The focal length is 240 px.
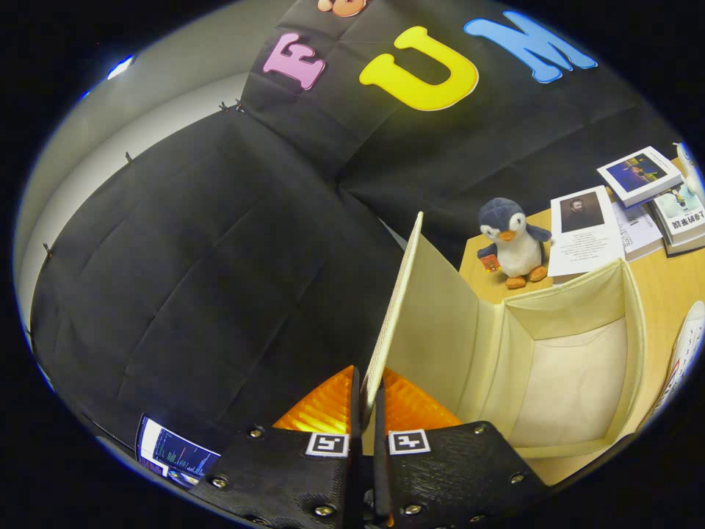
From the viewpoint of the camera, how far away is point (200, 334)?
580mm

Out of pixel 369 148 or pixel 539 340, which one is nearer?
pixel 539 340

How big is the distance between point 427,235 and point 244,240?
0.745 m

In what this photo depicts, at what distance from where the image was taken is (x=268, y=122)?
83.1cm

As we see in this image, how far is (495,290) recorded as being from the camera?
553 mm

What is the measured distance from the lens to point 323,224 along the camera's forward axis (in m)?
0.870

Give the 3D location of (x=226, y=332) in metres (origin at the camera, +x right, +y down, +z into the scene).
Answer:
(-0.378, 0.226, 0.622)

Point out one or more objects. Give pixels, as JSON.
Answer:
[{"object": "open storage box", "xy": [634, 323]}]

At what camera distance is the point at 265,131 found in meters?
0.832

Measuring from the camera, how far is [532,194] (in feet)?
1.967

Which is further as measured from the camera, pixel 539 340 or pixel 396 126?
pixel 396 126

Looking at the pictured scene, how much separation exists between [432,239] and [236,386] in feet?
3.301

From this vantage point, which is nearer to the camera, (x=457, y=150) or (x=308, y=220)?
(x=457, y=150)

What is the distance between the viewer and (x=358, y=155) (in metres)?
0.849

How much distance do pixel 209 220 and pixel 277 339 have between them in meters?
0.492

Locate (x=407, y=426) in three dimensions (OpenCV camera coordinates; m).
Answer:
(0.020, 0.072, 0.071)

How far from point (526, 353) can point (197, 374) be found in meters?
0.816

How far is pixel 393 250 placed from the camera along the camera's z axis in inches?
39.65
